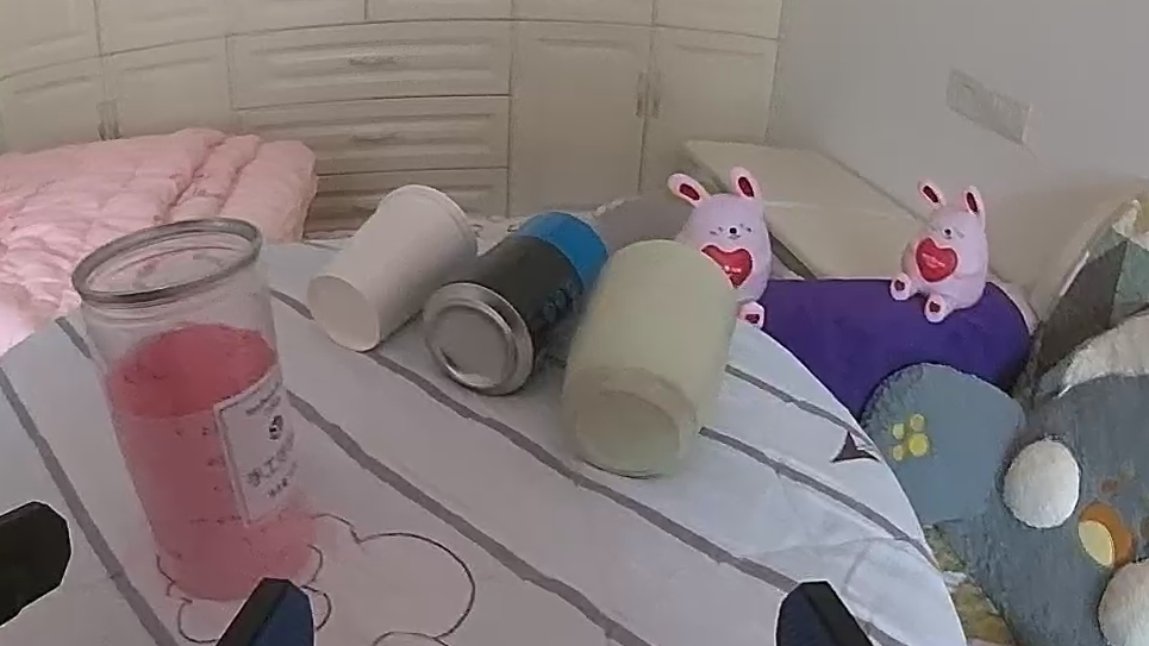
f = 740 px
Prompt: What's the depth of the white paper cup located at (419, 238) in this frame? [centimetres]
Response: roughly 41.7 centimetres

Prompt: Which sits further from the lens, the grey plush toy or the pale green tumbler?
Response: the grey plush toy

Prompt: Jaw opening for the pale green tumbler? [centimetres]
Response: roughly 6.9 centimetres

